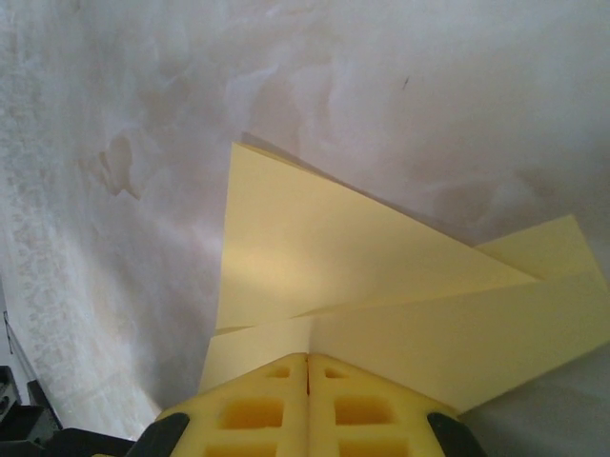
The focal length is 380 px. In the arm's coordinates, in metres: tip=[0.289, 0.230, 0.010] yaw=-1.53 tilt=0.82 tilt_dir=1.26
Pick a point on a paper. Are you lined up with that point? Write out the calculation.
Paper: pixel (315, 248)
Going straight down, the gripper lands at: (313, 370)
Gap right in the picture: about 0.000 m
Gap up in the picture: about 0.032 m
Picture right, in the arm's axes = (cos(yaw), sin(yaw)) = (cos(-1.53), sin(-1.53)) = (0.041, -0.999)
Picture up, in the arm's axes = (-sin(yaw), cos(yaw)) = (0.999, 0.041)
Move = gap right * picture right + gap up * picture up = 0.000 * (0.041, -0.999) + 0.032 * (0.999, 0.041) = (0.032, 0.001) m
Goal = tip + move = (0.289, 0.230) + (0.032, 0.001) = (0.321, 0.231) m
Length of the move = sqrt(0.032^2 + 0.001^2) = 0.032 m
Lined up (within 0.02 m)? 0.032 >= 0.02, so no
